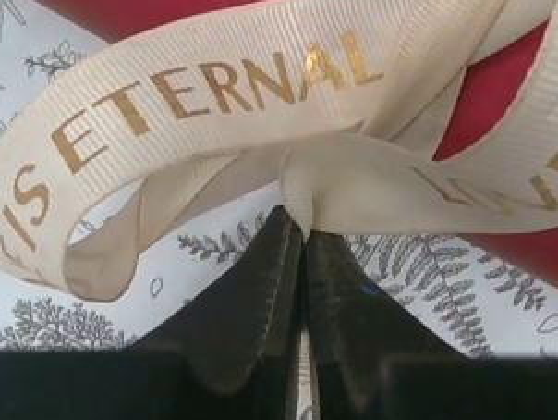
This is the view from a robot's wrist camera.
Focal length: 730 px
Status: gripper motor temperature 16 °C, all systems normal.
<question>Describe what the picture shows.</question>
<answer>A dark gripper holds a cream ribbon with gold lettering above a white surface printed with plant drawings, with something red behind it.</answer>
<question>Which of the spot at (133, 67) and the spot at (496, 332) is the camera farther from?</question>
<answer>spot at (496, 332)</answer>
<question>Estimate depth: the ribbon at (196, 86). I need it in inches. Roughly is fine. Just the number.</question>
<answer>5</answer>
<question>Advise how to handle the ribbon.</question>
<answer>Grip it gently and move it slowly so that it doesn't crease, snag or slip.</answer>
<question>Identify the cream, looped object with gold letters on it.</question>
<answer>It is a ribbon with gold printed lettering.</answer>
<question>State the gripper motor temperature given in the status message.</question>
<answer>16 °C</answer>
